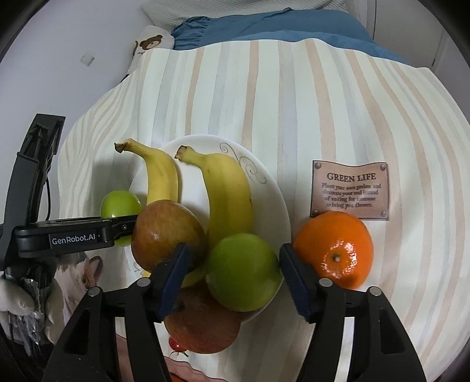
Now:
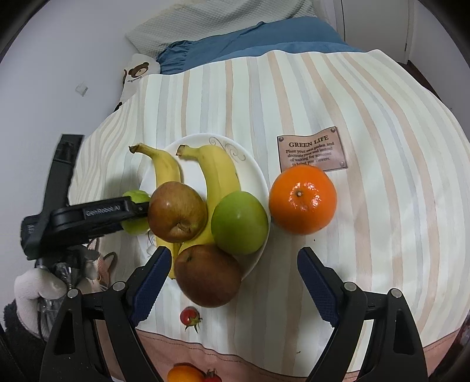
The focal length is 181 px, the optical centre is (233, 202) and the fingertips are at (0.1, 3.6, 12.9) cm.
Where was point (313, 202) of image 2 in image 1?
[348, 269]
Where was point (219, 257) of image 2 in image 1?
[215, 308]
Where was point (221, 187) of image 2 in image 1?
[229, 214]
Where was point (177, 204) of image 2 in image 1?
[168, 240]
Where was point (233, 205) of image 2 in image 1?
[236, 253]
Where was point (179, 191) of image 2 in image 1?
[172, 222]
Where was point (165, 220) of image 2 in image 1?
[151, 255]
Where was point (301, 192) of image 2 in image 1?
[339, 257]
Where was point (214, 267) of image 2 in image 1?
[208, 318]
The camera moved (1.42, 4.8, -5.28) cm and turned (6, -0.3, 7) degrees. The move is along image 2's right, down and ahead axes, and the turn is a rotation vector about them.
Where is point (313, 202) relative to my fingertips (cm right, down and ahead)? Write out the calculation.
Match in image 1: (348, 269)
Lens distortion: too large to triangulate
Depth ≈ 14.2 cm
Right of the camera ≈ 6.7 cm
Down from the camera ≈ 0.0 cm
Offset = (right, down, depth) − fingertips = (6.7, 0.0, 14.2) − (0.1, 3.6, 12.9) = (6.6, -3.6, 1.3) cm
Between the fingers? no
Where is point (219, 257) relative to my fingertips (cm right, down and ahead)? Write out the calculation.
Match in image 1: (215, 308)
Lens distortion: too large to triangulate
Depth ≈ 17.2 cm
Right of the camera ≈ -1.4 cm
Down from the camera ≈ 5.4 cm
Offset = (right, down, depth) − fingertips = (-1.4, 5.4, 17.2) − (0.1, 3.6, 12.9) = (-1.5, 1.8, 4.3) cm
Between the fingers? no
